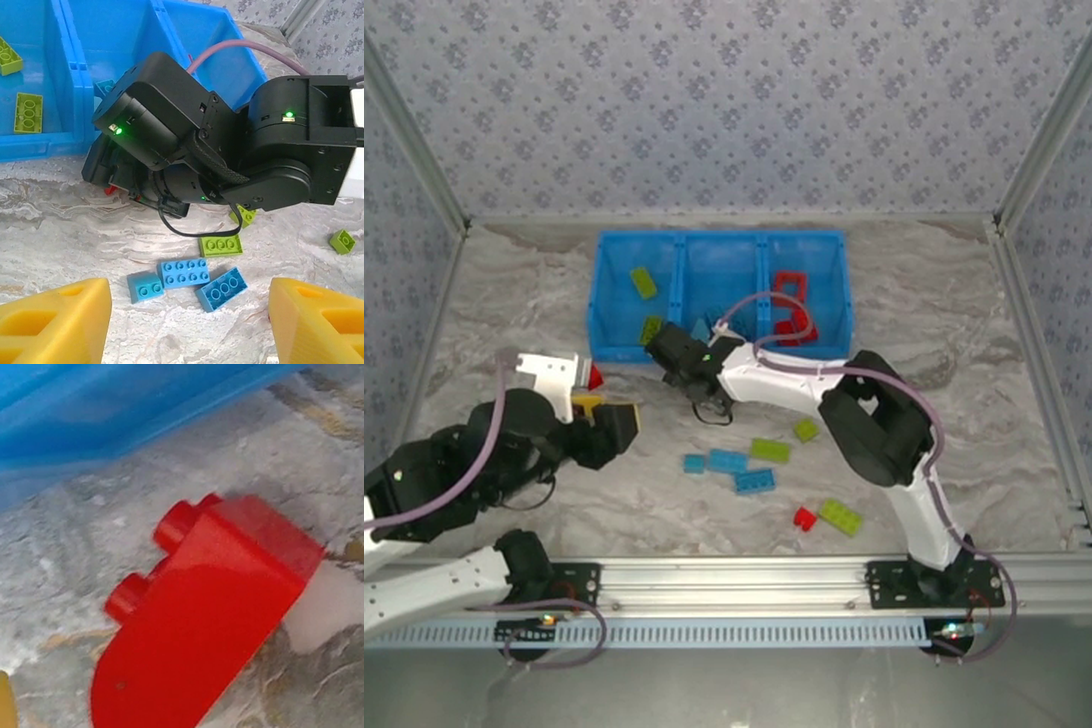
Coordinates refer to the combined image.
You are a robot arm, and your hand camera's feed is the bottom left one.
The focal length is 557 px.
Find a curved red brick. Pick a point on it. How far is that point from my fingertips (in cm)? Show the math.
Where the fingertips would meet: pixel (210, 692), depth ≈ 9.3 cm
Curved red brick: pixel (205, 631), depth ≈ 8.4 cm
Ahead = object depth − fingertip depth = 8.4 − 9.3 = -0.9 cm
Right of the fingertips ≈ -0.1 cm
Down from the fingertips ≈ -1.3 cm
Total distance = √(ahead² + right² + down²) = √((-0.9)² + (-0.1)² + (-1.3)²) = 1.6 cm
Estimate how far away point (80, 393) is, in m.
0.07
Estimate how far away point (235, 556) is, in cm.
8.2
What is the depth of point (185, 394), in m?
0.09
